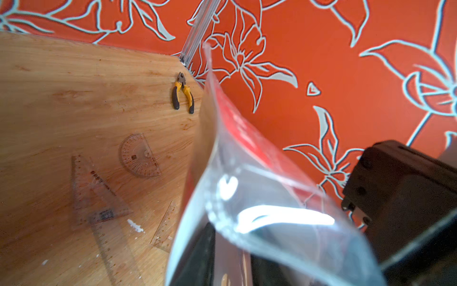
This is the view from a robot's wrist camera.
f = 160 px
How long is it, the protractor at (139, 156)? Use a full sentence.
A ruler laid along the protractor at (139, 156) would read about 8.7 cm.
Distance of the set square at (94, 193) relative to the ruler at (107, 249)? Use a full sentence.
The actual distance between the ruler at (107, 249) and the set square at (94, 193) is close to 7.8 cm.
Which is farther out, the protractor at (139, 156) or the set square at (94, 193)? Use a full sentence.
Of the pair the protractor at (139, 156) and the set square at (94, 193), the one farther out is the protractor.
